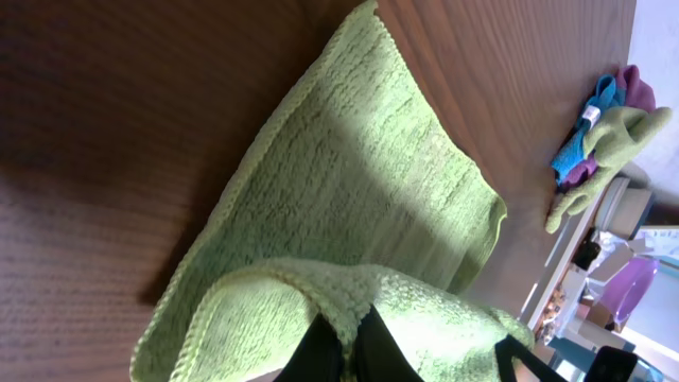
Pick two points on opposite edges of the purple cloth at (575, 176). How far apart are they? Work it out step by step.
Real size ≈ 5.8 cm
Edge pixels: (562, 187), (595, 161)
Size in the image = √((595 − 562)² + (187 − 161)²) = 42 px
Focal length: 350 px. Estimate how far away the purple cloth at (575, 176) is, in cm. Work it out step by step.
Distance = focal length × real size / size in the image = 350 × 5.8 / 42 = 48.3 cm
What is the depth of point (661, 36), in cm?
53.7
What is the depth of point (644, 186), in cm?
110.0
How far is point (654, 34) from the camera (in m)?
0.54
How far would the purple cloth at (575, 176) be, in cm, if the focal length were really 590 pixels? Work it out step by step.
Distance = focal length × real size / size in the image = 590 × 5.8 / 42 = 81.5 cm
